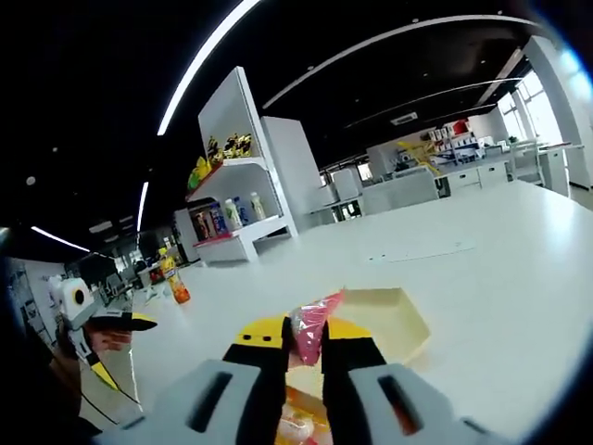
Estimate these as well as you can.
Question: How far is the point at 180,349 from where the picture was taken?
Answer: Maybe 28.6 cm.

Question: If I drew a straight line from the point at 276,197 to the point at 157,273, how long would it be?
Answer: approx 113.4 cm

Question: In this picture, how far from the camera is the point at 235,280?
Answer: Close to 70.8 cm.

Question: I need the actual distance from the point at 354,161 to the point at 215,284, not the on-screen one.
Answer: Close to 630.8 cm.

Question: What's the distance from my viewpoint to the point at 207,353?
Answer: About 26.9 cm.

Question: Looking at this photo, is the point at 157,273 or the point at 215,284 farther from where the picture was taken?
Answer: The point at 157,273, by depth.

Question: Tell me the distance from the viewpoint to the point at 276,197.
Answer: About 115.8 cm.

